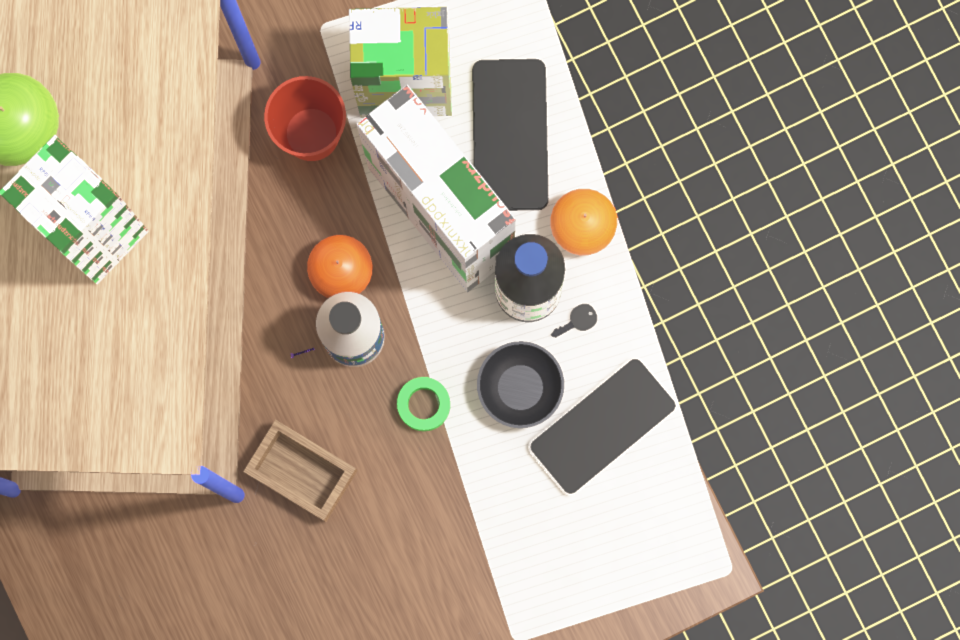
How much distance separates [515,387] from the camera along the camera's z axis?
2469mm

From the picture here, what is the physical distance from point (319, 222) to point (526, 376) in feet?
0.86

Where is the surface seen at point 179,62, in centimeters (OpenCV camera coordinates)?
(-26.8, -22.9, 220.4)

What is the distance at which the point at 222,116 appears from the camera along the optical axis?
2.50m

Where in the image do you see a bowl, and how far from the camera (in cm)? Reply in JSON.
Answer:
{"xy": [520, 384], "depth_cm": 247.0}

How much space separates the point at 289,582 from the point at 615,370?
0.39 meters

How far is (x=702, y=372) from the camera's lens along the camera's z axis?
10.109 ft

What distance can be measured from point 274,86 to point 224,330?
0.26 meters

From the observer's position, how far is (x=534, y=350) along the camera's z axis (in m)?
2.46

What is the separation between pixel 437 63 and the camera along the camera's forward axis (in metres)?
2.33

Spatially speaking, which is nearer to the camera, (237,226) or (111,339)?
(111,339)

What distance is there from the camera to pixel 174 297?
7.142ft

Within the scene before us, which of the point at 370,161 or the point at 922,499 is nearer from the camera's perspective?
the point at 370,161

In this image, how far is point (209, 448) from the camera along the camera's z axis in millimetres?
2458

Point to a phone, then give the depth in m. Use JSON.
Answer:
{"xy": [602, 426], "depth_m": 2.460}

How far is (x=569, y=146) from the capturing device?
2.50 m

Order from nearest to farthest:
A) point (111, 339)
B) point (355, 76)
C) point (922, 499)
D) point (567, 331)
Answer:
point (111, 339), point (355, 76), point (567, 331), point (922, 499)

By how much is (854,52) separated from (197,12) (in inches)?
46.28

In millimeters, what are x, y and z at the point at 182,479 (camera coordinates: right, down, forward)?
(-295, 158, 2454)
